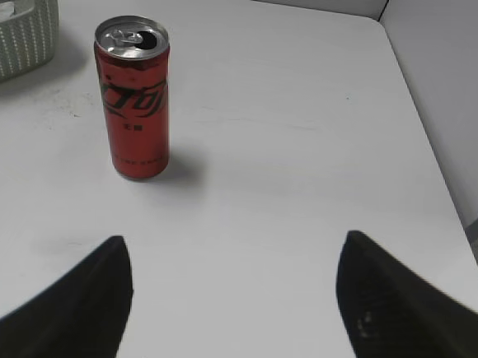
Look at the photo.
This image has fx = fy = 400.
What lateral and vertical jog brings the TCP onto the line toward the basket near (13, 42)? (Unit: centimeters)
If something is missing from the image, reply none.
23.3 cm to the left, 2.9 cm up

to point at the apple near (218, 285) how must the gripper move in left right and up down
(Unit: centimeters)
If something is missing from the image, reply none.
none

